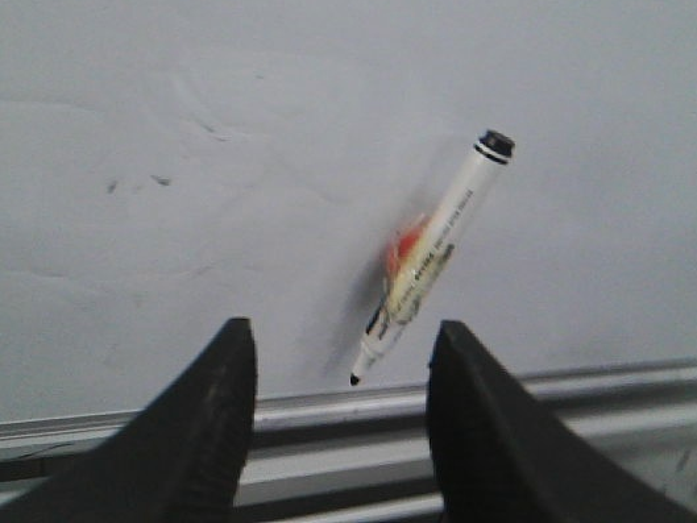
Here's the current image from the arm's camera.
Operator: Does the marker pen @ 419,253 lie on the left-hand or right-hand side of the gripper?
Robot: Hmm, right.
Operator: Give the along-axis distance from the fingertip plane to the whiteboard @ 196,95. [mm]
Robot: The whiteboard @ 196,95 is 133 mm ahead.
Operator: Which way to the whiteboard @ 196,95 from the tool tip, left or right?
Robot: Left for the whiteboard @ 196,95.
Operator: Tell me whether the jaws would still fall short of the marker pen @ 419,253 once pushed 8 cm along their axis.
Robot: Yes.
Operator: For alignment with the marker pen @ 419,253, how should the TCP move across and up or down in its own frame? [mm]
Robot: It's 32 mm to the right and 53 mm down in the gripper's frame.
